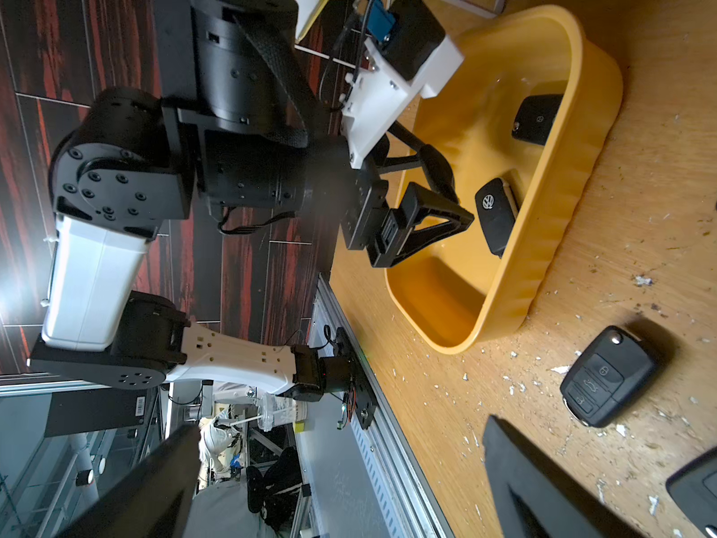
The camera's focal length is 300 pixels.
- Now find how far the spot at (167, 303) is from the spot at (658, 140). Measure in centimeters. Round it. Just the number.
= 48
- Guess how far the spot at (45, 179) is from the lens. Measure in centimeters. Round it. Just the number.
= 53
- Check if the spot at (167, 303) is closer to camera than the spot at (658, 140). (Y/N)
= N.
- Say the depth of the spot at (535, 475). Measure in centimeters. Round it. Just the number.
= 8
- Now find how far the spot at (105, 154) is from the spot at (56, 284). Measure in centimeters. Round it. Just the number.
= 14
